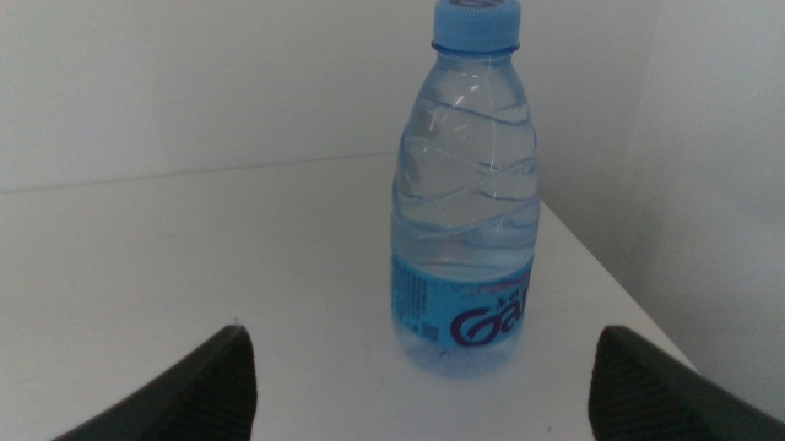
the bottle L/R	right
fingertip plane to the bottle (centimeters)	11
